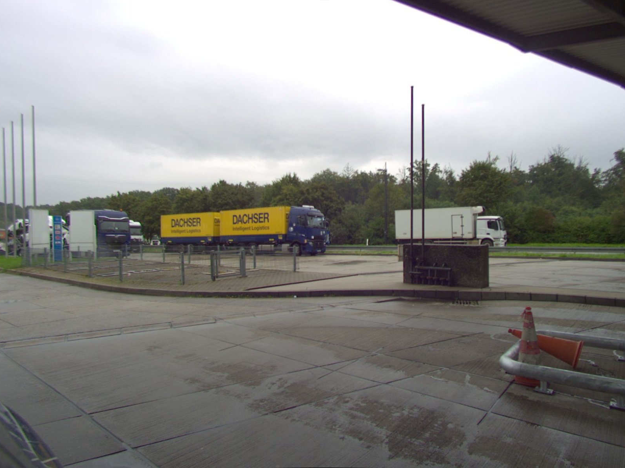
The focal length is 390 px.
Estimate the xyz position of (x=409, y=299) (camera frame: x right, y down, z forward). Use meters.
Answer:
(2.31, 1.52, 9.22)

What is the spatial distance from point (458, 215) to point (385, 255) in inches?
405

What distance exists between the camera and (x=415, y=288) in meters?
9.69

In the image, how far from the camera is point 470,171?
43.8 meters

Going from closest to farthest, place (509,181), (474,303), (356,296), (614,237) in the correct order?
(474,303) < (356,296) < (614,237) < (509,181)

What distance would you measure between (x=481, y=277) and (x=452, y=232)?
1095 inches

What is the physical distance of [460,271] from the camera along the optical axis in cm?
970

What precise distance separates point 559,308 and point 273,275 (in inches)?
345

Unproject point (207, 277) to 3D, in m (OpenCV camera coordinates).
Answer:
(-3.46, 1.41, 12.99)

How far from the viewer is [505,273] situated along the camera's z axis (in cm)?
1483

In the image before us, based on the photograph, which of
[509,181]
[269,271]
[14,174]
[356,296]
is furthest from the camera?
[509,181]

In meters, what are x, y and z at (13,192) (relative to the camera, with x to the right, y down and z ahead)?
(-21.67, -2.97, 29.12)

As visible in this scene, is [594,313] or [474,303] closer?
[594,313]

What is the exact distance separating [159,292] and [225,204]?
49426mm

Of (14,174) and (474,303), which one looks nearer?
(474,303)

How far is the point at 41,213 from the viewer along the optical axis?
22.1m

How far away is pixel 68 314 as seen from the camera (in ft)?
26.6

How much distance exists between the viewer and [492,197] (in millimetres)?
41275

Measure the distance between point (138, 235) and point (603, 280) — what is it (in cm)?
4612

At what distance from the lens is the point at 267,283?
37.2ft

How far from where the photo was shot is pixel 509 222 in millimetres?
39258

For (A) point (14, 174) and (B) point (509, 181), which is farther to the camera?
(B) point (509, 181)

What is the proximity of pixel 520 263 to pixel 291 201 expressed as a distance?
35.8 meters
